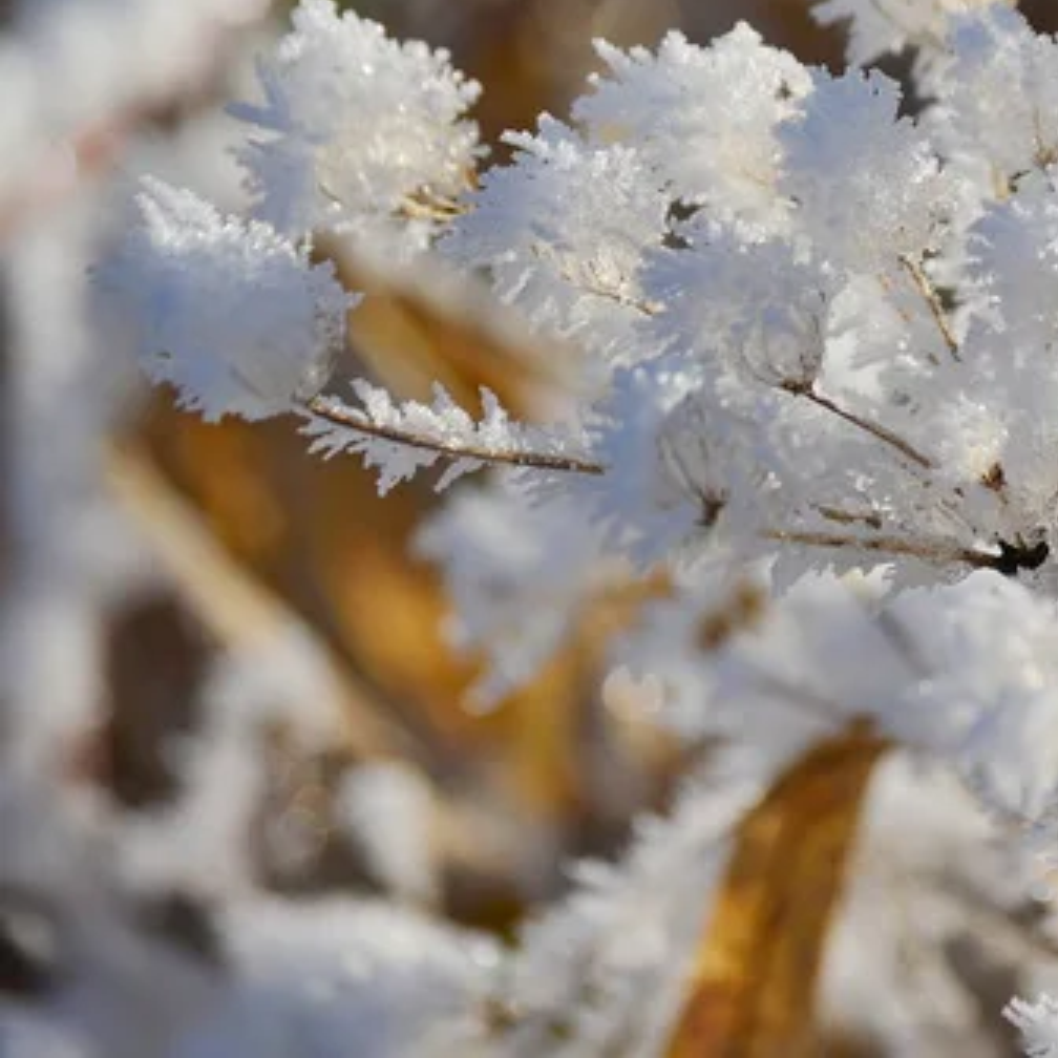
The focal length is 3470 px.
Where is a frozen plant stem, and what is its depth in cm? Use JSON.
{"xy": [445, 445], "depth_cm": 22.5}
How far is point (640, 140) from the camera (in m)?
0.234
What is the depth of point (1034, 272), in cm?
22.1
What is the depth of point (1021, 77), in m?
0.227
